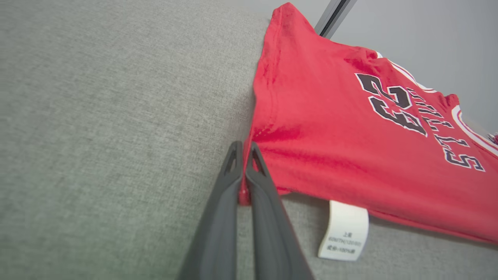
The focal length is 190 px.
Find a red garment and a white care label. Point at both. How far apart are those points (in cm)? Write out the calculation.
Red garment: pixel (369, 144), depth ≈ 16.3 cm
White care label: pixel (344, 239), depth ≈ 10.2 cm
Gap in the image plane ≈ 7.1 cm
Depth gap = 16.3 - 10.2 = 6.1 cm
Distance = √(gap in the image plane² + depth gap²) = √(7.1² + 6.1²) = 9.4 cm
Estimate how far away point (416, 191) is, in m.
0.14
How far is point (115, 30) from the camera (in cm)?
15.5
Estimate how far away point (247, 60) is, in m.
0.19
